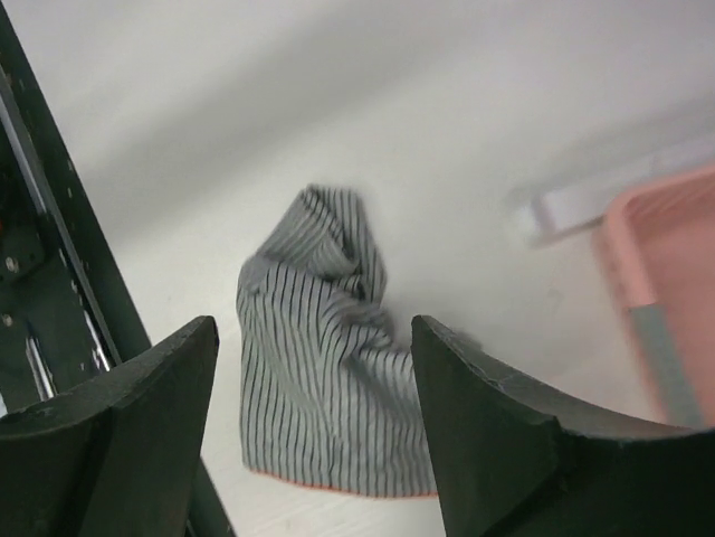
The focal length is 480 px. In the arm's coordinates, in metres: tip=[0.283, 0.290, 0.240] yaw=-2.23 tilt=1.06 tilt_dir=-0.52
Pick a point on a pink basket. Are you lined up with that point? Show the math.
Pink basket: pixel (696, 234)
Where the gripper would land, going straight down: (376, 336)
Error right in the picture ≈ 0.214 m
Error up in the picture ≈ 0.070 m
Picture right, in the arm's axes = (cos(yaw), sin(yaw)) = (cos(-2.23), sin(-2.23)) = (-0.612, -0.790)
Picture up, in the arm's axes = (-sin(yaw), cos(yaw)) = (0.790, -0.612)
Move = error right × picture right + error up × picture up = 0.214 × (-0.612, -0.790) + 0.070 × (0.790, -0.612) = (-0.076, -0.212) m
New position = tip + move = (0.283, 0.290) + (-0.076, -0.212) = (0.207, 0.078) m
Length of the move = √((-0.076)² + (-0.212)²) = 0.225 m
Lined up (within 0.02 m)? 0.225 ≥ 0.02, so no
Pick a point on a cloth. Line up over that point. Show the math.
Cloth: pixel (331, 408)
Where the gripper would land, going straight down: (376, 336)
Error right in the picture ≈ -0.032 m
Error up in the picture ≈ -0.047 m
Picture right, in the arm's axes = (cos(yaw), sin(yaw)) = (cos(-2.23), sin(-2.23)) = (-0.612, -0.790)
Picture up, in the arm's axes = (-sin(yaw), cos(yaw)) = (0.790, -0.612)
Move = error right × picture right + error up × picture up = -0.032 × (-0.612, -0.790) + (-0.047) × (0.790, -0.612) = (-0.018, 0.054) m
New position = tip + move = (0.283, 0.290) + (-0.018, 0.054) = (0.265, 0.344) m
Length of the move = √((-0.018)² + 0.054²) = 0.057 m
Lined up to begin with (within 0.02 m)? 0.057 ≥ 0.02, so no
